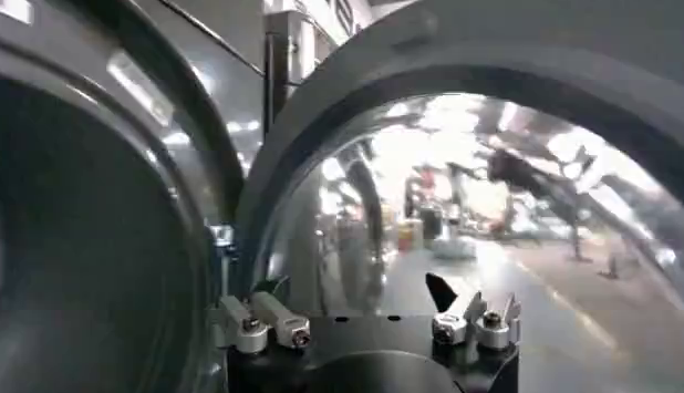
1. What's the camera depth reading for the point at <259, 117>? Round it. Use a full sentence.
In this image, the depth of the point at <259, 117> is roughly 0.53 m.
2. Figure out whether the point at <179, 13> or the point at <240, 39> is nearer the camera. Use a full sentence.
Between the point at <240, 39> and the point at <179, 13>, the one that comes first in depth is the point at <179, 13>.
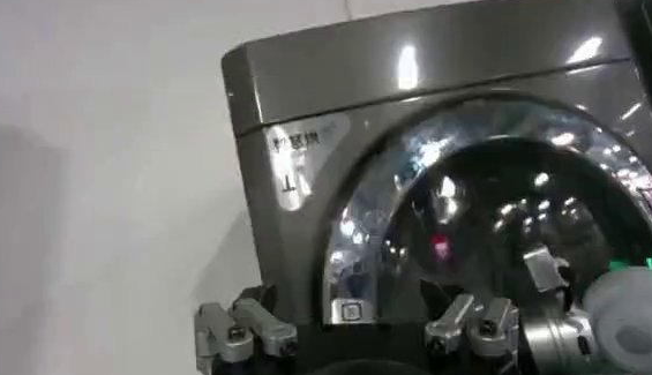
3. What's the camera depth reading for the point at <499, 255>? Round it. Use a full sentence.
In this image, the depth of the point at <499, 255> is roughly 0.56 m.
4. Figure out whether the point at <95, 345> or the dryer at <427, 66> is nearer the camera. Use a full sentence.
Between the dryer at <427, 66> and the point at <95, 345>, the one that comes first in depth is the dryer at <427, 66>.
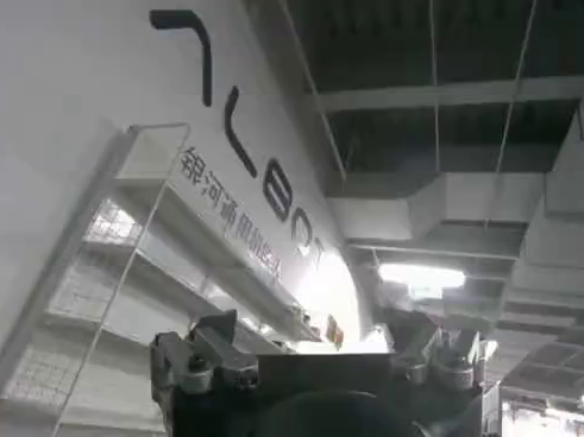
5. What's the camera depth reading for the ceiling at <482, 70>? Round it. Use a full sentence.
In this image, the depth of the ceiling at <482, 70> is roughly 3.33 m.
6. Figure out whether the point at <186, 57> or the point at <86, 74> is nearer the camera. Use a full sentence.
Between the point at <86, 74> and the point at <186, 57>, the one that comes first in depth is the point at <86, 74>.
